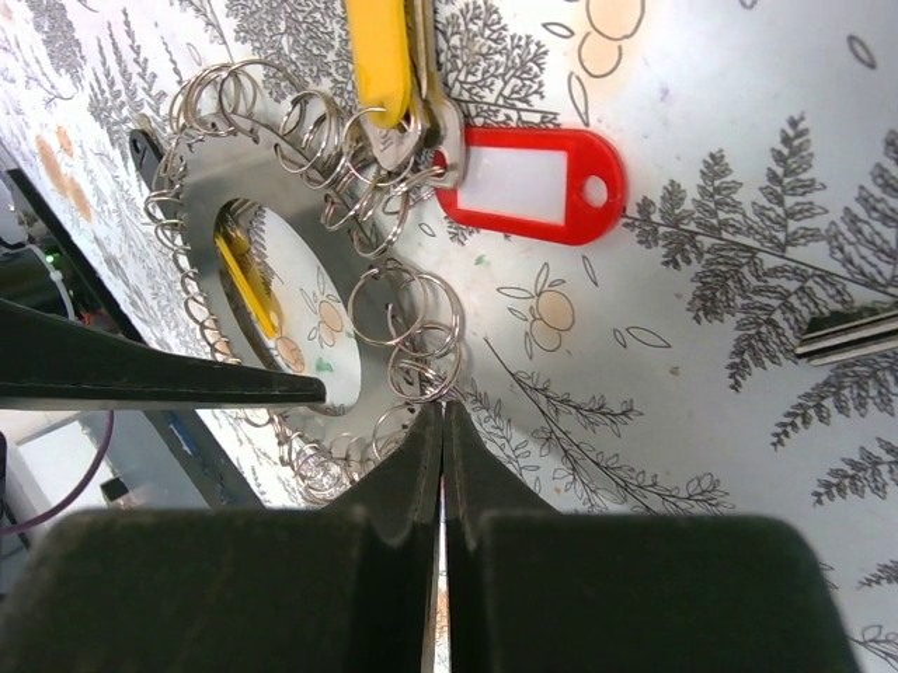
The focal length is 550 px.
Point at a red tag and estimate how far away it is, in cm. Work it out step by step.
Location: (538, 182)
Opposite edges: (524, 235), (543, 130)
Apparent size = √((543 − 524)² + (235 − 130)²) = 107 px
Actual size ≈ 2.2 cm
Depth = focal length × actual size ÷ apparent size = 550 × 2.2 ÷ 107 = 11.3 cm
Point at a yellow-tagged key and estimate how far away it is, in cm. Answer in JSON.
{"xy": [379, 35], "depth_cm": 11.8}
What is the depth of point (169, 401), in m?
0.110
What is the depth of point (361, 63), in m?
0.125
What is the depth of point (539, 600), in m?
0.030
